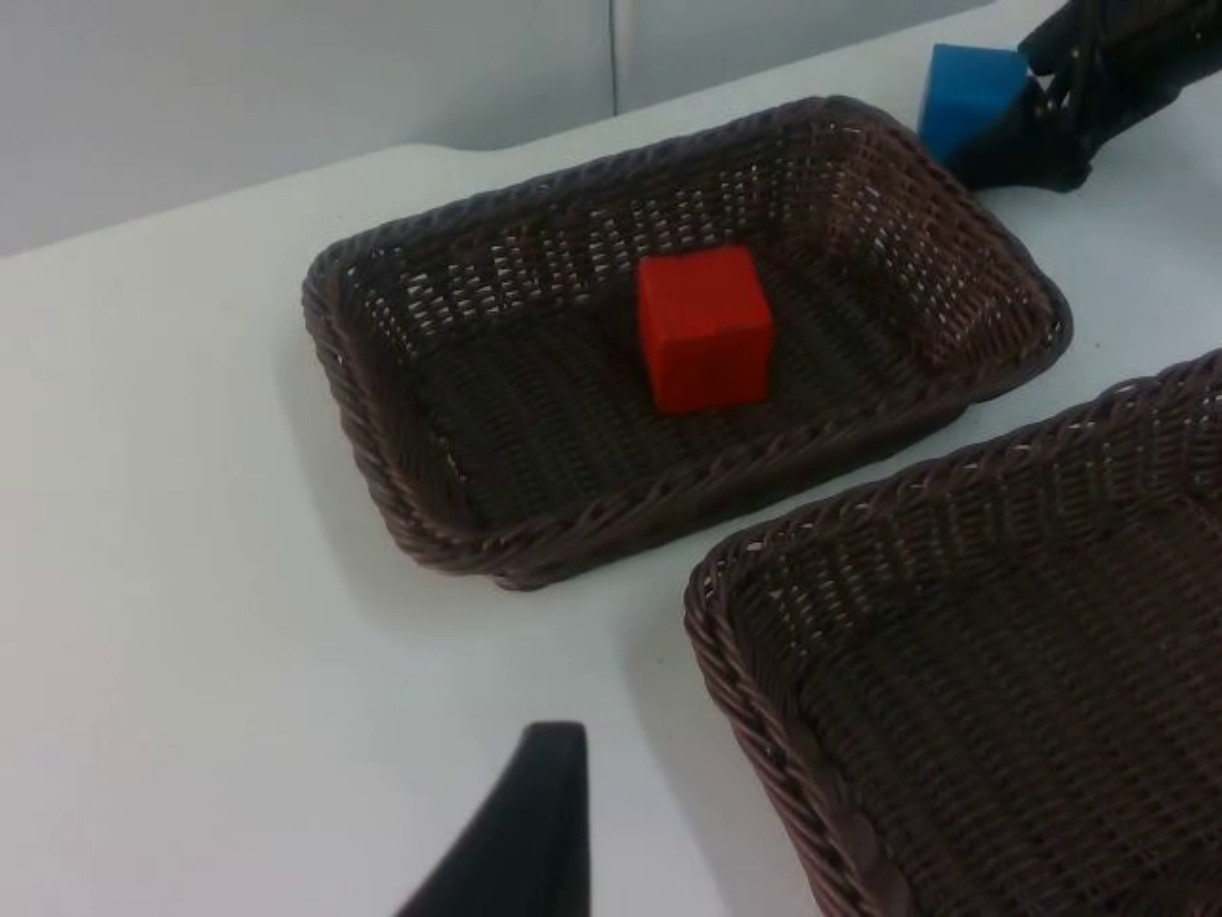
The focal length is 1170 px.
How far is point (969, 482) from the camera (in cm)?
44.4
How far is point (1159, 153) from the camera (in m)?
0.65
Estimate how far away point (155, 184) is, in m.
0.63
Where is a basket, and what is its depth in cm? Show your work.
Location: (365, 383)
Opposite edges: (352, 445), (992, 215)
Span in pixels = √((992 - 352)² + (445 - 215)²) = 680 px
Actual span ≈ 29.5 cm
Depth = focal length · actual span / span in pixels = 1170 · 29.5 / 680 = 50.8 cm
